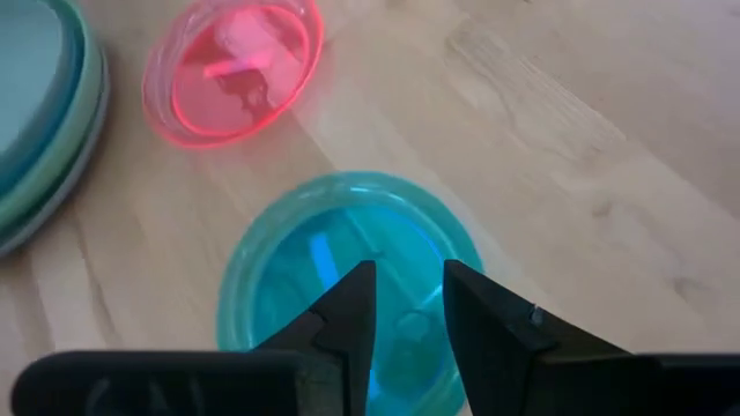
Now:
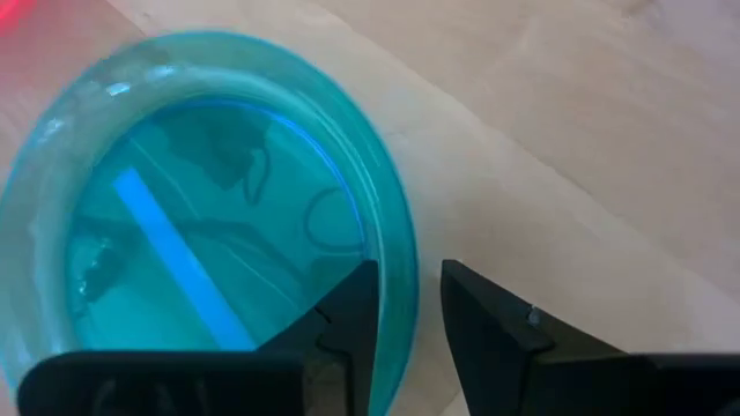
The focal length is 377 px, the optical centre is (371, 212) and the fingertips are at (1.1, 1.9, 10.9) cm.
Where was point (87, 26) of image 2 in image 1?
[300, 157]
